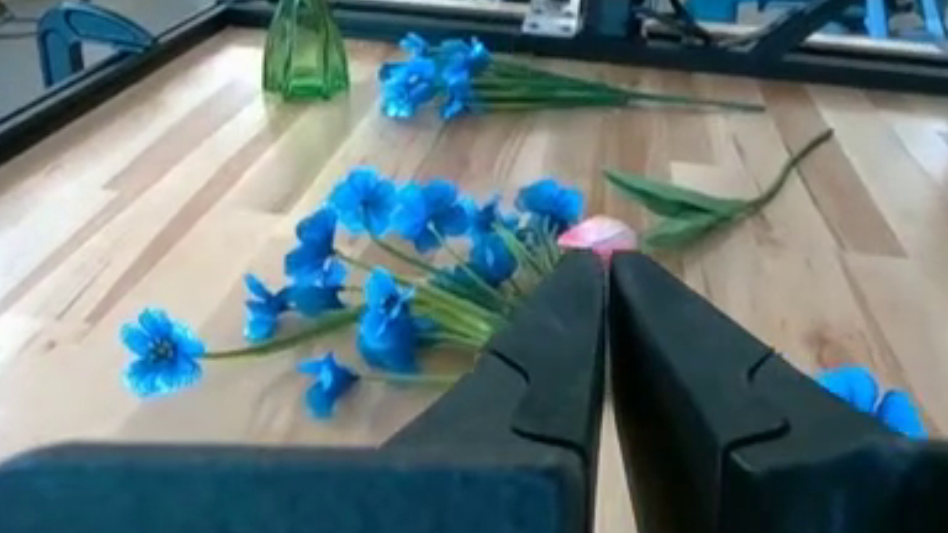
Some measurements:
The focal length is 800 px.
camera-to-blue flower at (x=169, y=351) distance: 0.29 m.
